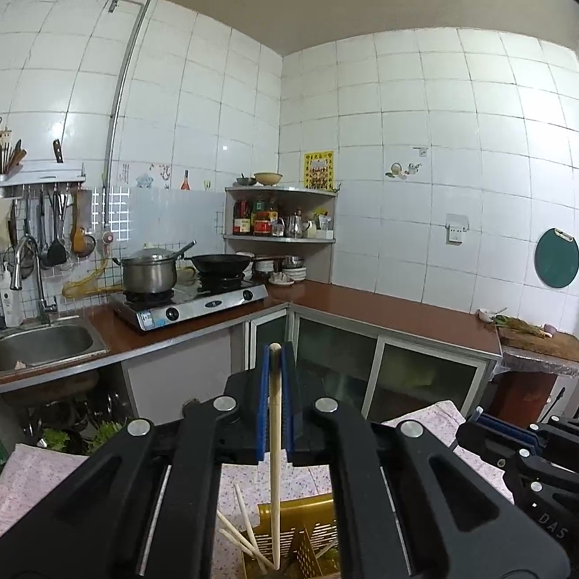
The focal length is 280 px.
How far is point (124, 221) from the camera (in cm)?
125.8
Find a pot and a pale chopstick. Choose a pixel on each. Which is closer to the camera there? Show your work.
Pot: at (149, 270), depth ≈ 104.1 cm
Pale chopstick: at (275, 350), depth ≈ 11.7 cm
Comparison: 11.7 < 104.1
Answer: pale chopstick
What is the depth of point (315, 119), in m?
1.829
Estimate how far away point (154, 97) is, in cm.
119.9
